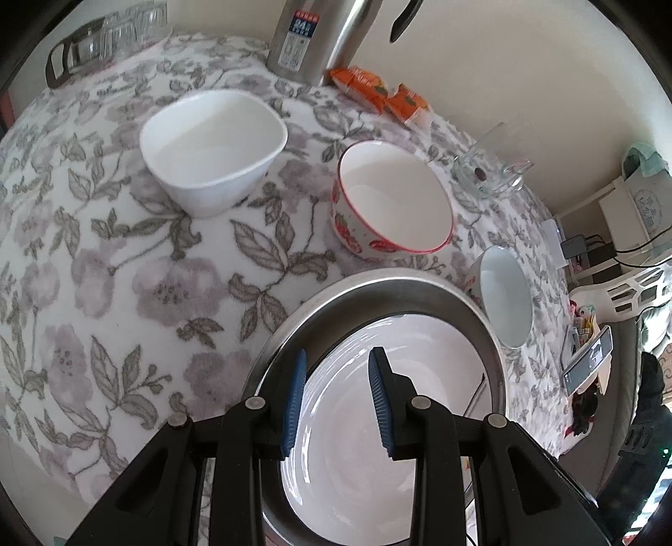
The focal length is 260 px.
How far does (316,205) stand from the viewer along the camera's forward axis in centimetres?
23.3

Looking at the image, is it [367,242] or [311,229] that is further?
[311,229]

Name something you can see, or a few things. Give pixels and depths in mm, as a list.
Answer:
- pale blue bowl [504, 303]: 266 mm
- strawberry bowl [391, 198]: 258 mm
- white square bowl [210, 143]: 209 mm
- steel plate [378, 290]: 164 mm

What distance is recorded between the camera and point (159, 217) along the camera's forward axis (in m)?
0.176

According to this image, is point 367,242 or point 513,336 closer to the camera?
point 367,242

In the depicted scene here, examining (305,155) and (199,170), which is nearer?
(199,170)

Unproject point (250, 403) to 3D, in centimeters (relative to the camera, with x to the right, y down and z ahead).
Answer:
(-2.6, 3.5, 7.0)

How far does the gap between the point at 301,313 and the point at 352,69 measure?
0.357 meters

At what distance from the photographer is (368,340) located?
16.0 cm

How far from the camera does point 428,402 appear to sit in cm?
7.4

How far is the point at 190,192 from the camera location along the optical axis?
13.9 cm

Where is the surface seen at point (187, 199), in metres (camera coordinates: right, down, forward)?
(-0.103, -0.062, 0.150)

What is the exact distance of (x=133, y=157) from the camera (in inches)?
6.84

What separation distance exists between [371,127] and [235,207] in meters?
0.207

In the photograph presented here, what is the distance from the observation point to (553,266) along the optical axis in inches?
16.69

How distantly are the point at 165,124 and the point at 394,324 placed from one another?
24.0 cm

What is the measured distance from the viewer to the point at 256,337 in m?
0.185

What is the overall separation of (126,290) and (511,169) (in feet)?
1.493
